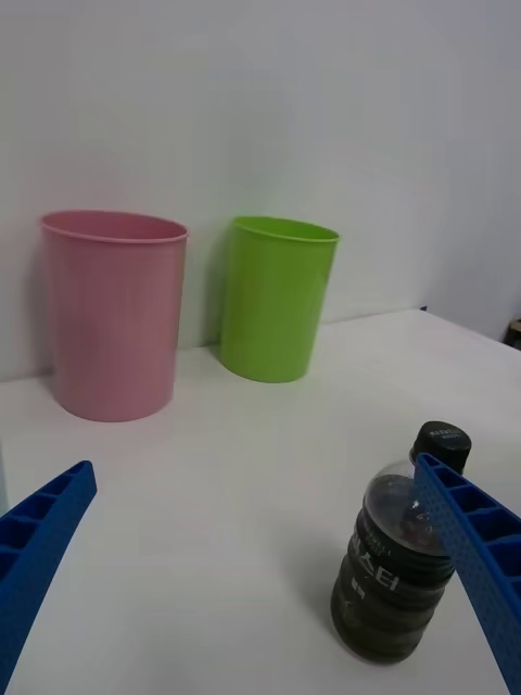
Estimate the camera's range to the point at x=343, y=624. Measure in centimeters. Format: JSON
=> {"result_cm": 31.0}
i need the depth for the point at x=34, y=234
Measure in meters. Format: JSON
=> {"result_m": 0.509}
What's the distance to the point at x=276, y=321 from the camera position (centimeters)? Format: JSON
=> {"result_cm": 61.1}
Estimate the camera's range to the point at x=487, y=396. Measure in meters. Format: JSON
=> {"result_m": 0.708}
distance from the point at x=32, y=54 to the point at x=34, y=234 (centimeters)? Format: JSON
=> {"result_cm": 18.4}
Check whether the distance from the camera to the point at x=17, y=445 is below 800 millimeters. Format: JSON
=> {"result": true}
